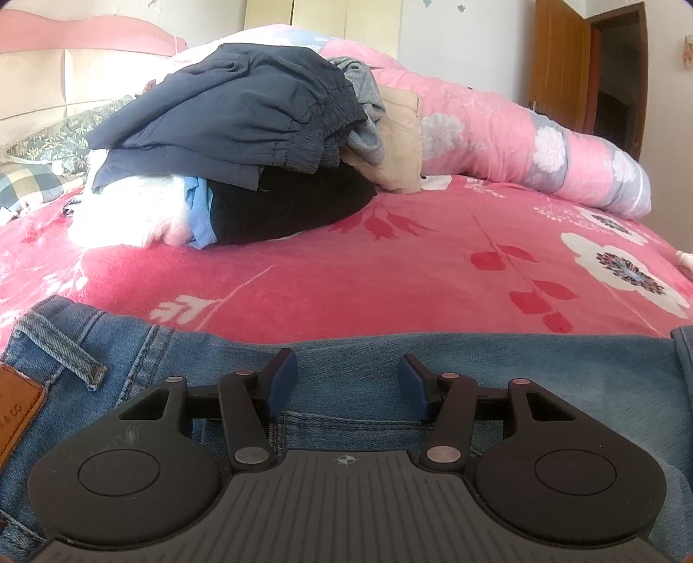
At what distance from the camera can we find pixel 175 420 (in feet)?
0.232

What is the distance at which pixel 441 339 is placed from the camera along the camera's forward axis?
0.169m

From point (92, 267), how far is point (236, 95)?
21.2cm

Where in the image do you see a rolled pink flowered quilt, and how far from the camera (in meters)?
(542,143), 0.629 meters

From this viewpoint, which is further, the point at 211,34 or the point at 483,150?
the point at 211,34

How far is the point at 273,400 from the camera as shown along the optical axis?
0.318ft

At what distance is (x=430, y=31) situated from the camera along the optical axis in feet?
6.113

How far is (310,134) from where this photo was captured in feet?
0.988

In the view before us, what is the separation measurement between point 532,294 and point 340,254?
0.647 feet

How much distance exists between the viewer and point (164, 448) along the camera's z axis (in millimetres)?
59

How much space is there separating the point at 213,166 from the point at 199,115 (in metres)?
0.055

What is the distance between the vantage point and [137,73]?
32.48 inches

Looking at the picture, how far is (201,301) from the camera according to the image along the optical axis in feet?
0.716

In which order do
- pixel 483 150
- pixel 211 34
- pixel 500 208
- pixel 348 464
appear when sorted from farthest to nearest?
pixel 211 34
pixel 483 150
pixel 500 208
pixel 348 464

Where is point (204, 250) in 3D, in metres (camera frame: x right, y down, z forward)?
(-0.140, -0.035, 0.295)

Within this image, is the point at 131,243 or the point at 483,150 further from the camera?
the point at 483,150

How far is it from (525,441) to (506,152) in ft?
2.428

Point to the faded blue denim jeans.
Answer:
[355, 377]

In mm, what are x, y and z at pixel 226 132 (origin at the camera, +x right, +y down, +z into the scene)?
(-107, -135, 250)

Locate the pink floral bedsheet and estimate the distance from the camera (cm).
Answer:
(390, 269), 29.8 cm
